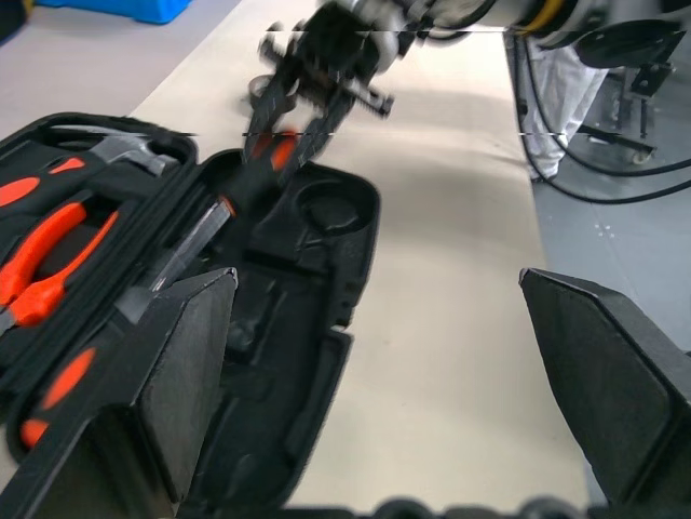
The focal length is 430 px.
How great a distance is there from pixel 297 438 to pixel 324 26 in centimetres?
25.2

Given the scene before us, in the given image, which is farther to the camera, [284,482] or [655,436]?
[284,482]

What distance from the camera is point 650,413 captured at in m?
0.062

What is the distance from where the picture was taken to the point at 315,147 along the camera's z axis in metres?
0.315

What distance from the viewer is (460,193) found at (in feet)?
1.199

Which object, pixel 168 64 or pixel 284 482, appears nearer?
pixel 284 482

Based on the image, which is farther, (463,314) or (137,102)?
(137,102)

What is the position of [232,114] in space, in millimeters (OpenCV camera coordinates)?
(-110, -143, 409)

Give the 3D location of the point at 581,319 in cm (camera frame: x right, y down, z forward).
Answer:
(4.4, 1.1, 7.9)

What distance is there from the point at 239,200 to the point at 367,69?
0.128 meters

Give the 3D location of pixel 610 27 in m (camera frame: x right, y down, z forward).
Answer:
(0.187, -0.166, 0.297)

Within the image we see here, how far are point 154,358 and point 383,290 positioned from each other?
234mm

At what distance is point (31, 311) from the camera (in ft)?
0.734

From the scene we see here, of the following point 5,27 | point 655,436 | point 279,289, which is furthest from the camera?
point 5,27

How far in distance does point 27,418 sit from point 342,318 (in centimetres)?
16.1

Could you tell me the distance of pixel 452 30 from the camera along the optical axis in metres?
0.309

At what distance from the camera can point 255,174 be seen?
0.300 metres

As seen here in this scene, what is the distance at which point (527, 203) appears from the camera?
0.365 metres

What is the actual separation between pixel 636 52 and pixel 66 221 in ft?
1.362

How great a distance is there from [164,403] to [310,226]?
0.236 metres

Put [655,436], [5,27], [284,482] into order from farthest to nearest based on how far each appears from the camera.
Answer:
[5,27] → [284,482] → [655,436]

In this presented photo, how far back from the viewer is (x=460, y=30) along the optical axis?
31.0cm

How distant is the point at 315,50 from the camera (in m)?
0.282
